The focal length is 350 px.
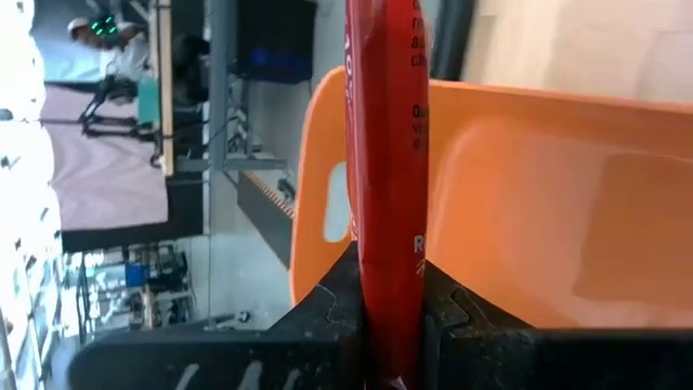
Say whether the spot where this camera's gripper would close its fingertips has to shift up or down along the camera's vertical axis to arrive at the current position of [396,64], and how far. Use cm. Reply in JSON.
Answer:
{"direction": "up", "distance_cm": 4.3}

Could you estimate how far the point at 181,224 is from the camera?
441.2cm

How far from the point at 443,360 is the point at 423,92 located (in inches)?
1.90

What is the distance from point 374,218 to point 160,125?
2361mm

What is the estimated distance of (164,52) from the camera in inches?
79.79

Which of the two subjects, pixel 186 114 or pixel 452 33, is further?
pixel 186 114

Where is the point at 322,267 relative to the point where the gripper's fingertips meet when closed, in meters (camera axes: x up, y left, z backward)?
(-0.029, 0.029, -0.139)

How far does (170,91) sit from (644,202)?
233.4cm

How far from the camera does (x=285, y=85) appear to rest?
99.05 inches

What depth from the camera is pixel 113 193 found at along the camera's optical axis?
12.465 ft

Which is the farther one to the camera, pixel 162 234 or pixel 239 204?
pixel 162 234

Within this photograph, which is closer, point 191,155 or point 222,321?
point 191,155

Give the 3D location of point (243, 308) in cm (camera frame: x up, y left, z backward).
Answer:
(-115.0, 111.5, -367.4)

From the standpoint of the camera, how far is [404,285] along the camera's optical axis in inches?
2.66

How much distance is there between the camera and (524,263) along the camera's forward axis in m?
0.22

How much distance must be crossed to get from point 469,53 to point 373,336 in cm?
24.2

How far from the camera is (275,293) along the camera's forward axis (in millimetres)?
2907

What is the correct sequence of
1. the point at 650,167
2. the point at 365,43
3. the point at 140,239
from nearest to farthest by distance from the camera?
the point at 365,43
the point at 650,167
the point at 140,239

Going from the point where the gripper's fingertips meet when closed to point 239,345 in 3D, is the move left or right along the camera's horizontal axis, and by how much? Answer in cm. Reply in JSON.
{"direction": "left", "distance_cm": 2.1}

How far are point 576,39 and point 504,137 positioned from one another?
2.58 inches

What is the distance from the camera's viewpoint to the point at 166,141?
82.30 inches

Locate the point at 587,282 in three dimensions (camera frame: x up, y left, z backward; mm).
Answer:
(-47, -133, -194)

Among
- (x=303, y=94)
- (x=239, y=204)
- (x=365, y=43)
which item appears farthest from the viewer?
(x=239, y=204)

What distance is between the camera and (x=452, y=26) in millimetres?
249

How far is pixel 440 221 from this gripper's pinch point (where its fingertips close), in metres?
0.18

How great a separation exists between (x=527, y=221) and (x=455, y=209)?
0.185ft

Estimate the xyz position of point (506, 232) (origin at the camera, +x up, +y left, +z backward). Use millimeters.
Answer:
(-22, -104, -232)
